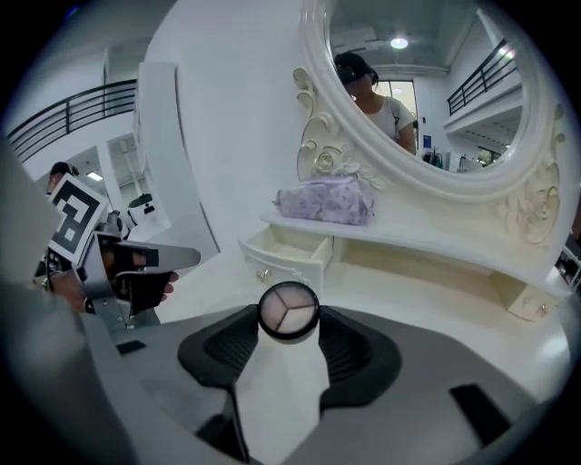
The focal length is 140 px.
Prompt: Give me the direct distance from the point at (305, 262) to the compact seen at (290, 311). Use a full sentence.
Response: The vector from the point at (305, 262) to the compact seen at (290, 311) has a length of 83mm.

Prompt: What's the z-distance of the point at (205, 260) from the camera? Use a full sentence.
Response: The camera sees the point at (205, 260) at a depth of 962mm.

Prompt: Judging by depth only, is the point at (324, 155) nearer to the viewer than the compact seen at (290, 311)?
Response: No.

Prompt: The point at (350, 154) is how far from the camera? Use a full sentence.
Response: Measured from the camera, the point at (350, 154) is 241mm away.

Prompt: What's the distance from my viewpoint to the point at (293, 361)? Use a full sentence.
Response: The estimated depth of the point at (293, 361) from the camera is 129mm.

Prompt: how much farther is the point at (211, 246) compared to the point at (305, 262)
Use a full sentence.
Response: Subtracting the depth of the point at (305, 262) from that of the point at (211, 246) gives 818mm.

